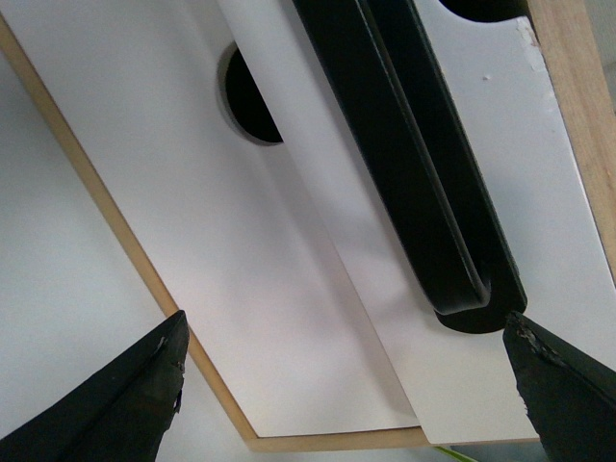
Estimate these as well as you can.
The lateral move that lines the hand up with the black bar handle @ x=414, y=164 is 2.0 cm to the right.
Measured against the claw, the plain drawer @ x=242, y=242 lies left.
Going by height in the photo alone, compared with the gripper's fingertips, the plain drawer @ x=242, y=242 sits higher.
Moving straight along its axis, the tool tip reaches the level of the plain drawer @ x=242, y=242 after 6.7 cm.
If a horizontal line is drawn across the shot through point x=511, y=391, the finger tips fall above it.
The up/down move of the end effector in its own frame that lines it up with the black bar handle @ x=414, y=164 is 3.5 cm up.
